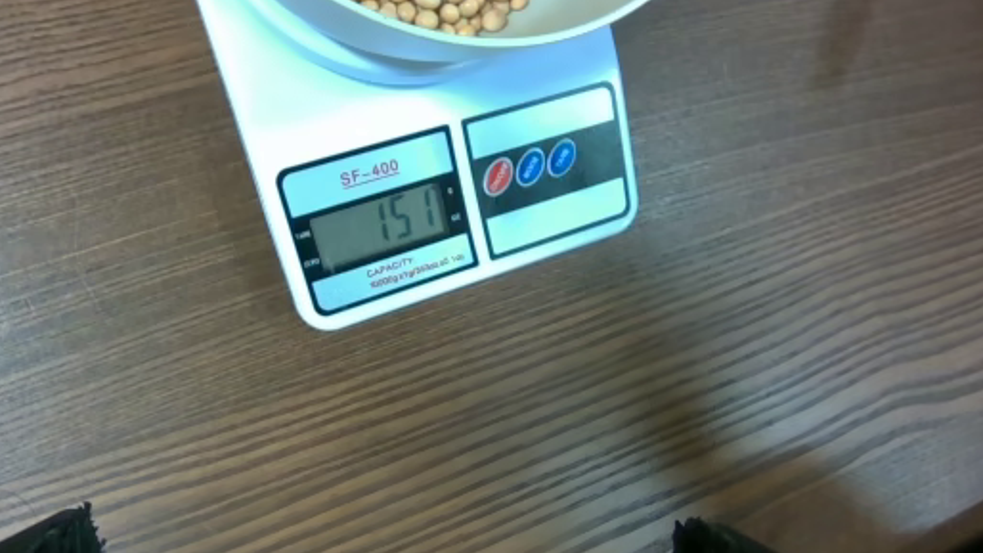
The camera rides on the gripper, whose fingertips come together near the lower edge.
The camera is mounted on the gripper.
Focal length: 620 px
required vertical gripper shift to the grey display at [383, 224], wrist frame:
up 0.5 cm
required vertical gripper shift to the white scale at [446, 180], wrist frame:
up 1.9 cm
TCP approach distance the white scale at [446, 180]:
16.7 cm
